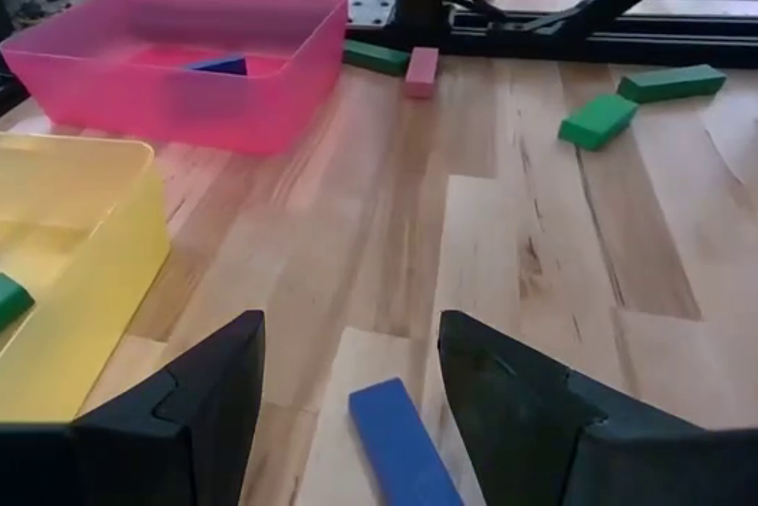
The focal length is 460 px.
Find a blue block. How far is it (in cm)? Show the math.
Position in the image: (412, 475)
Opposite edges: (372, 466), (429, 438)
Apparent size = √((429 − 372)² + (466 − 438)²) = 64 px
Physical size ≈ 2.5 cm
Depth = focal length × physical size ÷ apparent size = 460 × 2.5 ÷ 64 = 18.0 cm
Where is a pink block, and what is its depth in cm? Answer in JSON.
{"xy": [423, 59], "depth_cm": 42.8}
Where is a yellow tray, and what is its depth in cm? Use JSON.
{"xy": [53, 197], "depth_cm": 29.5}
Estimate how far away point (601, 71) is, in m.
0.417
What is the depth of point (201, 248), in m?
0.291
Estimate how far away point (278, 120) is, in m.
0.332
